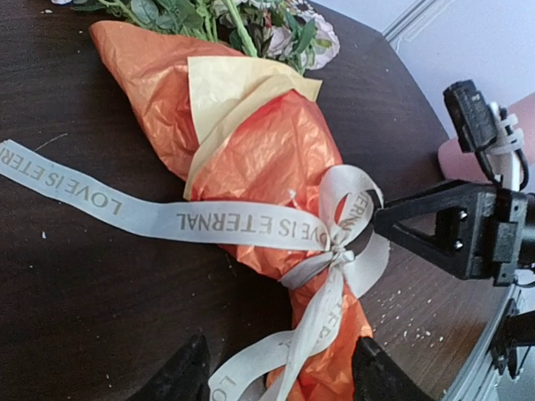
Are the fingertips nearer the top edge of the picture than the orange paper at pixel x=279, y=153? no
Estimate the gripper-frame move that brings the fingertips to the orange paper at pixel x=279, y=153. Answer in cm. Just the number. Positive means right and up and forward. -0.1, 3.6, 11.6
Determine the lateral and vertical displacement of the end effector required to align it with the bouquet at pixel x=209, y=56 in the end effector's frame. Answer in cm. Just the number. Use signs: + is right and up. -4.8, 9.8
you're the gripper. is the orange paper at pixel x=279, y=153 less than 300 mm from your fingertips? yes
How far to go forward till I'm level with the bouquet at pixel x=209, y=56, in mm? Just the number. 138
